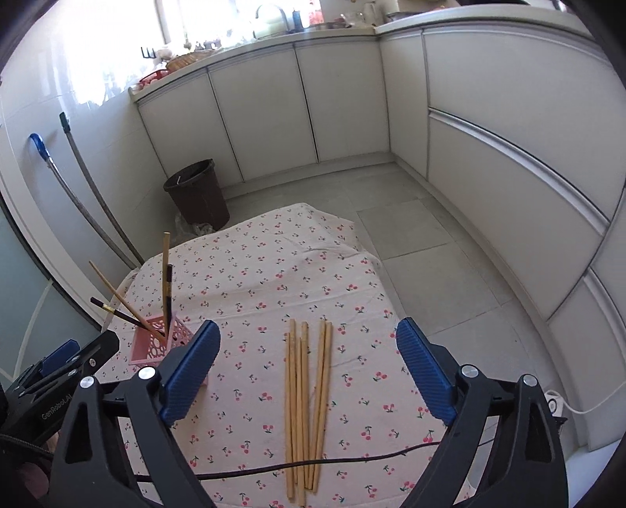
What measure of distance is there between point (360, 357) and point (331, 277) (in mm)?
153

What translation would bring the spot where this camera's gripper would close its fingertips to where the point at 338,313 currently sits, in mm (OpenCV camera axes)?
(43, 46, 225)

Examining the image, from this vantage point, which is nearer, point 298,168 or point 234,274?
point 234,274

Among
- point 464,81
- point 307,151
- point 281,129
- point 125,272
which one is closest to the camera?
point 464,81

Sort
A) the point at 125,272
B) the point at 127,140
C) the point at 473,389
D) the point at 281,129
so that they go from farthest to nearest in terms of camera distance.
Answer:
the point at 281,129
the point at 127,140
the point at 125,272
the point at 473,389

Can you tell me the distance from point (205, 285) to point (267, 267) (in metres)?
0.131

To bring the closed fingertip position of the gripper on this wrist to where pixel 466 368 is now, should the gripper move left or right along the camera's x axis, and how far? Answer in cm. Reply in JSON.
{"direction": "right", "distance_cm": 5.6}

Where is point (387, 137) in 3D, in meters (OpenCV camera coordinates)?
(0.415, -0.640, 1.114)

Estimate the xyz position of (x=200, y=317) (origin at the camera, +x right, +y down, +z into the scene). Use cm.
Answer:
(-19.4, 10.6, 39.5)

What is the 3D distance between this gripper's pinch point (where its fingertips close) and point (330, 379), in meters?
0.196

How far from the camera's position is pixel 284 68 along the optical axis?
82.3 cm

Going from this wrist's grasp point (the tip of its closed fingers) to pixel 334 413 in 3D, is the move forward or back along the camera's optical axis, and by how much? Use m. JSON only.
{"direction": "forward", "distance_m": 0.119}

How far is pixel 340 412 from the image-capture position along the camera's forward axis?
0.248m

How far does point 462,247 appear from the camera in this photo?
72.2 centimetres

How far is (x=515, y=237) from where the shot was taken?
0.466m

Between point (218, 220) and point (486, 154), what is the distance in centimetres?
107.5

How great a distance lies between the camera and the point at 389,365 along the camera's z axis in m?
0.278

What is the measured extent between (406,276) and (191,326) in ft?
1.960

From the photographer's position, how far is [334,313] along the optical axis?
0.355 metres

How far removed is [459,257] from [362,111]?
2.702ft

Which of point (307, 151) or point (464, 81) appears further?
point (307, 151)

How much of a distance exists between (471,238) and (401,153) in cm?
57.1

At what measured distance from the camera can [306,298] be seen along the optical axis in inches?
15.11

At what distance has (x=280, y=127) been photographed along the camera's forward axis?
1024 mm

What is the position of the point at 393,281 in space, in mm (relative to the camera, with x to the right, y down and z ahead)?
(251, 71, 690)

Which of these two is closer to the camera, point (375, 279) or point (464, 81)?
point (375, 279)

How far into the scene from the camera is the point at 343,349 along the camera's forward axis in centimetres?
31.0
